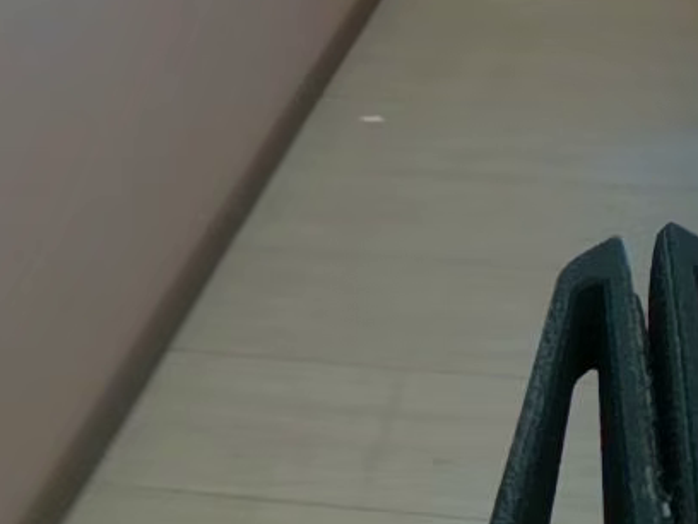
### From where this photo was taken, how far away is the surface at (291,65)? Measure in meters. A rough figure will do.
Depth: 1.64 meters.

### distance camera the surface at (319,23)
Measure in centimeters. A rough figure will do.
Roughly 172 centimeters.

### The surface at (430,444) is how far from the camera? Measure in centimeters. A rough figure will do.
Roughly 110 centimeters.

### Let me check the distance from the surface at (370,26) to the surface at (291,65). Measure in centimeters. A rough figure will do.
Just about 34 centimeters.

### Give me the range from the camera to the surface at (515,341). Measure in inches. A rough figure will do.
Looks like 48 inches.

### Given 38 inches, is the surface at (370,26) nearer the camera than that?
no

